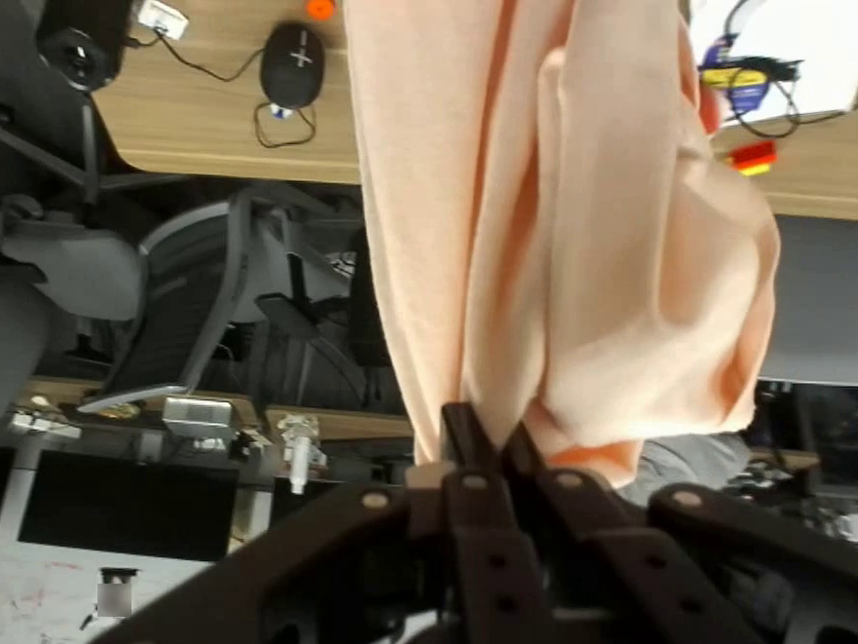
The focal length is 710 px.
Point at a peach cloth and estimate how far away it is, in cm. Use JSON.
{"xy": [576, 242], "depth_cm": 16.1}
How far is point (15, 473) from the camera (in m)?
3.23
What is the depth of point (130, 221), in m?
2.86
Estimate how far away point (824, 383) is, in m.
1.55
